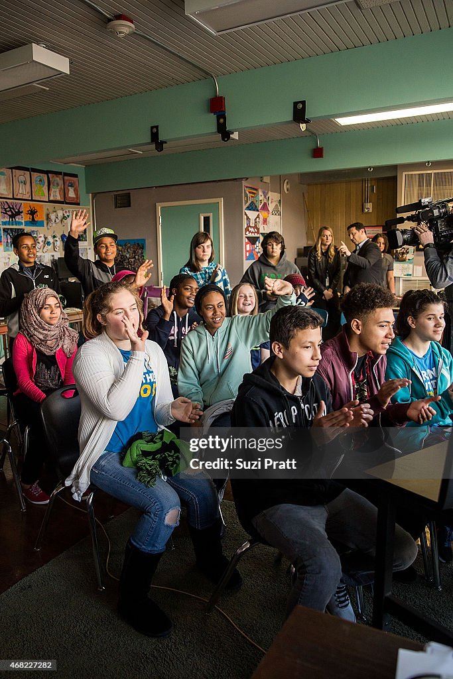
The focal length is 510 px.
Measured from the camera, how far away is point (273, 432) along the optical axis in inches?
65.9

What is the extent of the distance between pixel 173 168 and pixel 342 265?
9.32ft

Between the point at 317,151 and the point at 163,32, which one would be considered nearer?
the point at 163,32

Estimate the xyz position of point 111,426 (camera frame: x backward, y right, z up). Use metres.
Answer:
(-1.91, -0.43, -0.32)

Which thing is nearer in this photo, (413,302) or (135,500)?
(135,500)

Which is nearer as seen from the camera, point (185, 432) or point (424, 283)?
point (185, 432)

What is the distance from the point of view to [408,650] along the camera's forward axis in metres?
0.85

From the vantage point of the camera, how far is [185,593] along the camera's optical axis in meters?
1.97

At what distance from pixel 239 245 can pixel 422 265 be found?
2.33m

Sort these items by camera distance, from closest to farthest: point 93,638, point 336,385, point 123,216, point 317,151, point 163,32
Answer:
point 93,638 < point 336,385 < point 163,32 < point 317,151 < point 123,216

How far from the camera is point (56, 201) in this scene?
6867 mm

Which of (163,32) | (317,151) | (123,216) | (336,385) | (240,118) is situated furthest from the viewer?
(123,216)

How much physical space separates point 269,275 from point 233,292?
3.28 ft

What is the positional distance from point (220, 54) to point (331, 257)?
2.35m

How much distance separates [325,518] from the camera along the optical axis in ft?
5.34

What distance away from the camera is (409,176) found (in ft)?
21.1

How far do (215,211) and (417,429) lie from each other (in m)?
5.39

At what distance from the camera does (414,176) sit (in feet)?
21.1

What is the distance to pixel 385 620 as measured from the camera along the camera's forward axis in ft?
5.17

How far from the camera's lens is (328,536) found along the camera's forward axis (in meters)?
1.67

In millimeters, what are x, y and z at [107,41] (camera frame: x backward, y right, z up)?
(-3389, -787, 1966)

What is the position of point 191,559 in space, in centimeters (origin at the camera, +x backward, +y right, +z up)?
(-220, -15, -94)

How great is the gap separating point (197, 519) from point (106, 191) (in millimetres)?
6345
